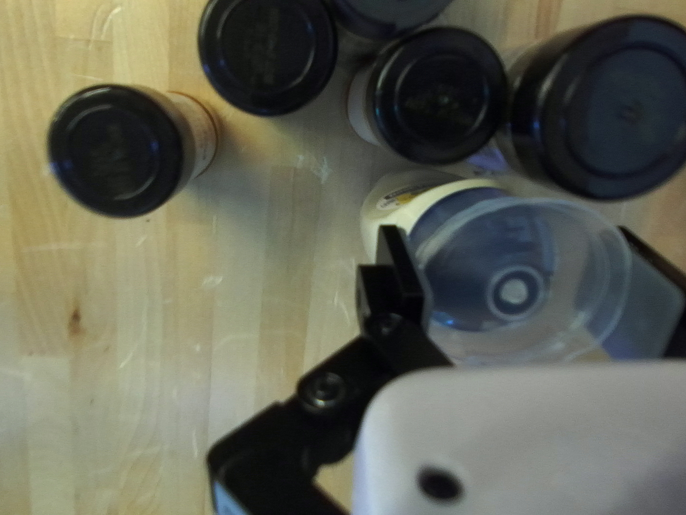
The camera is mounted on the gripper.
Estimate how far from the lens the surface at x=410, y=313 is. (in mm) ~131 mm
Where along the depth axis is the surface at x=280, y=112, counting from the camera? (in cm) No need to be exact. ~16 cm
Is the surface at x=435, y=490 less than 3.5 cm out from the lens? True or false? False
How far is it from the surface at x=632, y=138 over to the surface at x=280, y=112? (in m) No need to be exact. ~0.11 m
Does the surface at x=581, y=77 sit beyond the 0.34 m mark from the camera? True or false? False
